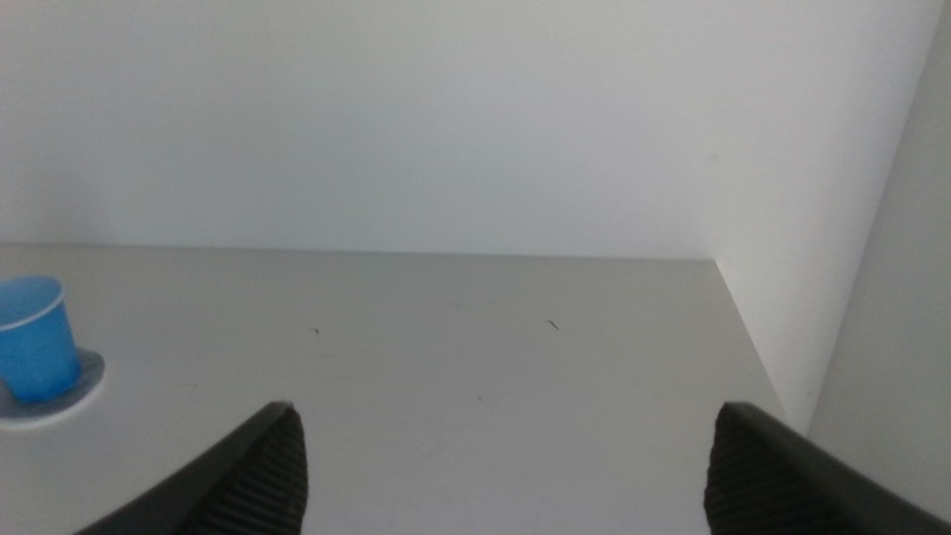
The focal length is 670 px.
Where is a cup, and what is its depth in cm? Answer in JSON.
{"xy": [36, 341], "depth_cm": 46.7}
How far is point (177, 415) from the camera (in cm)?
50.0
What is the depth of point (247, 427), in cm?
10.0
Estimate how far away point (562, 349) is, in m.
0.571
